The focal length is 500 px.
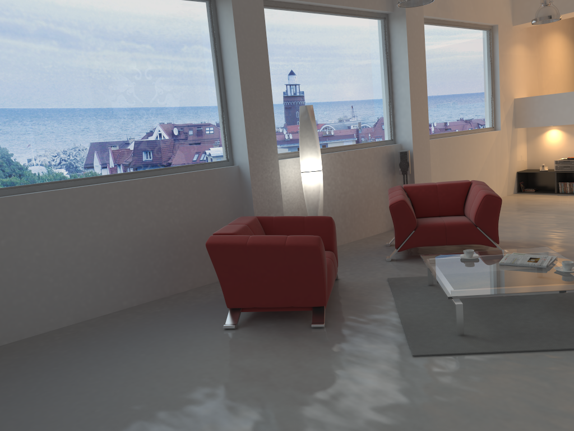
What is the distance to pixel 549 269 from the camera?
3775 mm

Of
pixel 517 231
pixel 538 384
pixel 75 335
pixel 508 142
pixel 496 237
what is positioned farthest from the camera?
pixel 508 142

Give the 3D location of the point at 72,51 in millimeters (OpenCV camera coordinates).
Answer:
(-1903, -1451, 4399)

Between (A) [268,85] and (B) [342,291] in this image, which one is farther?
(A) [268,85]

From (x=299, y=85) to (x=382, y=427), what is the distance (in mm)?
4448

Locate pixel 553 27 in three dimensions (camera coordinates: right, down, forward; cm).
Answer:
(528, -372, 984)

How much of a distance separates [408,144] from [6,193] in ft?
16.6

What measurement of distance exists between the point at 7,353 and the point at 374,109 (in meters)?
5.23

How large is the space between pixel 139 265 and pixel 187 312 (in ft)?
2.42

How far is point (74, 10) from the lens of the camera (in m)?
4.39

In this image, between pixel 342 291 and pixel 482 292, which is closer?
pixel 482 292

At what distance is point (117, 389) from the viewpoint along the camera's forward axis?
3.15 metres

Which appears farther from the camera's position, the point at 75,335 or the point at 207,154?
the point at 207,154

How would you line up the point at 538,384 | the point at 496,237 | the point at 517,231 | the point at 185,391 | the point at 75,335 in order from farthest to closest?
the point at 517,231 → the point at 496,237 → the point at 75,335 → the point at 185,391 → the point at 538,384

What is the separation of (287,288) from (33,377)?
1.90m

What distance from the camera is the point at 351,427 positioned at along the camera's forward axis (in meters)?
2.51

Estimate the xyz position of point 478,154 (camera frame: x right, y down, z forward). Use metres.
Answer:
(3.26, -1.04, 8.44)

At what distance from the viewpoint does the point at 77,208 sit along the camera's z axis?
14.4ft

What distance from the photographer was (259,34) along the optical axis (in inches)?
206

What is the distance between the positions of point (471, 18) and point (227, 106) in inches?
193

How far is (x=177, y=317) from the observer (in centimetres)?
436

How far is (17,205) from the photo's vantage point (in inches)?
161

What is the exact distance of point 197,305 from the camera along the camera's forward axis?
464 cm
